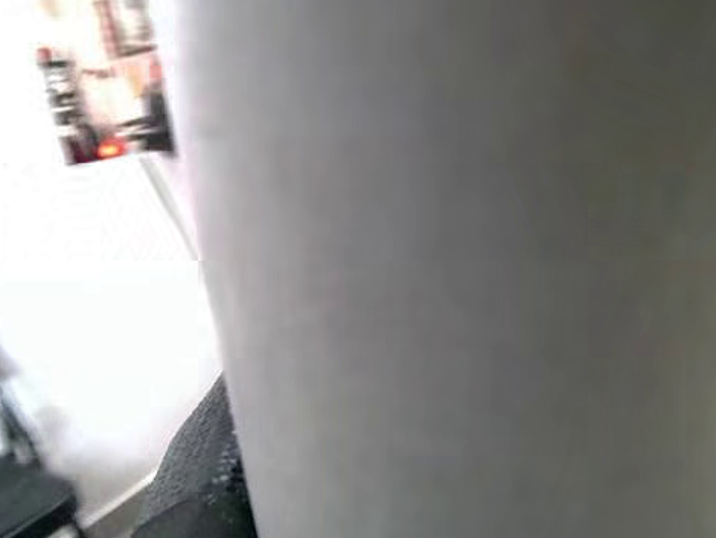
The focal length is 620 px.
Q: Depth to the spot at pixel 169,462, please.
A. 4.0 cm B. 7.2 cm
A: B
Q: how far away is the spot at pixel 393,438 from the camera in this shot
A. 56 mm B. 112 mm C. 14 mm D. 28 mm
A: A
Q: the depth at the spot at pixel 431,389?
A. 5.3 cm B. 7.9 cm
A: A
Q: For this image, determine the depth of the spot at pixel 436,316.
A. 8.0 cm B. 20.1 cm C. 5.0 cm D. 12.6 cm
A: C
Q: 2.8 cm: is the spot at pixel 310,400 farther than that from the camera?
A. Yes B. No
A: A
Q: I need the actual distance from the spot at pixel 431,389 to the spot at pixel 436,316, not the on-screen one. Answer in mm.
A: 7 mm
